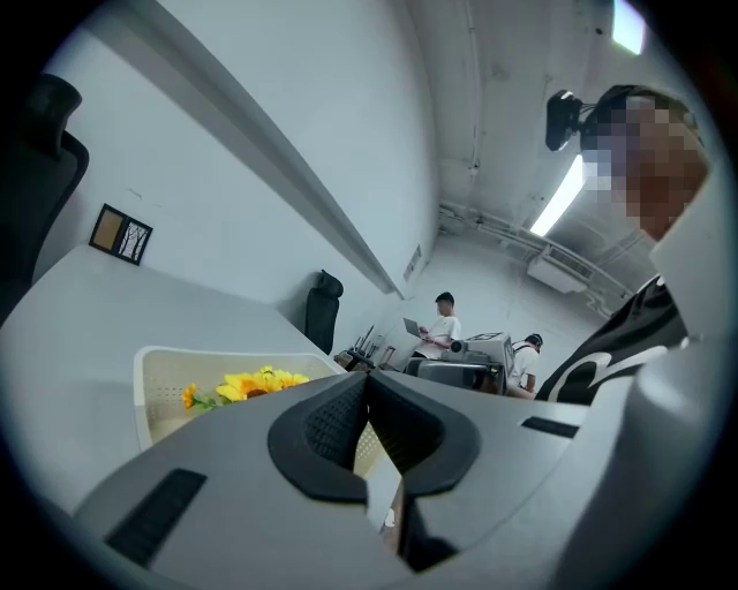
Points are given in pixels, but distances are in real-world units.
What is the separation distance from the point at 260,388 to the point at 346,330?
188.2 centimetres

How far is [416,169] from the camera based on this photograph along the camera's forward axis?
145.7 cm

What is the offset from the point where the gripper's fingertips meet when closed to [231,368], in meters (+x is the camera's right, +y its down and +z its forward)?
(-0.218, 0.068, 0.106)

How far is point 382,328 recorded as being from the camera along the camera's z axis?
9.815 ft

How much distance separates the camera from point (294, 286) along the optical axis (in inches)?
43.88

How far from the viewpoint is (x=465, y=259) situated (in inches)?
115.27

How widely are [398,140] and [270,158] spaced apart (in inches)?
37.47

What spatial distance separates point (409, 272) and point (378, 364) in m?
1.430

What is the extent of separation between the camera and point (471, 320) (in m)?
2.652

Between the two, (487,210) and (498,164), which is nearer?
(498,164)

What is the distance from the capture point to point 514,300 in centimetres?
244.5

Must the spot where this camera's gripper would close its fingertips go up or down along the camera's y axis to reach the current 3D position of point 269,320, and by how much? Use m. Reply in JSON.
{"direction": "down", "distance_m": 0.097}

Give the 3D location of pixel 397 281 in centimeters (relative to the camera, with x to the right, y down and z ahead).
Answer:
(41.0, -11.7, 234.9)

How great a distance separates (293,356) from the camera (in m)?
0.332

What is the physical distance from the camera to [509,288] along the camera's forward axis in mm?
2522

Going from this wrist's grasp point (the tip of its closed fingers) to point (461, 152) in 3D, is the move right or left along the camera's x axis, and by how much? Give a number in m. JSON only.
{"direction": "right", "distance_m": 1.046}

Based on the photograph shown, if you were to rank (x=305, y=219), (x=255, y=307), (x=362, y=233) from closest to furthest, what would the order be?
1. (x=255, y=307)
2. (x=305, y=219)
3. (x=362, y=233)

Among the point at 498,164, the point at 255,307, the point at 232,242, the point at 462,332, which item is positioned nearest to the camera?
the point at 232,242

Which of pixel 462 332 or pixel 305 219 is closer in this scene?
pixel 305 219

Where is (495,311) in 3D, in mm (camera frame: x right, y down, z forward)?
(2155, 362, 2535)

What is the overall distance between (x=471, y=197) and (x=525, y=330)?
90.39 inches

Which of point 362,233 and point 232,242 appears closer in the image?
point 232,242

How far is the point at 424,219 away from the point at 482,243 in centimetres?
152.9

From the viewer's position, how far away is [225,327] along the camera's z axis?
1.599 feet

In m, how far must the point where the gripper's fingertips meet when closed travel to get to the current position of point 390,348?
2.317

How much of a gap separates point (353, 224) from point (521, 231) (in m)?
2.693

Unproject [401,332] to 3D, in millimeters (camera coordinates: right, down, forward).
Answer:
(599, 731, 2927)
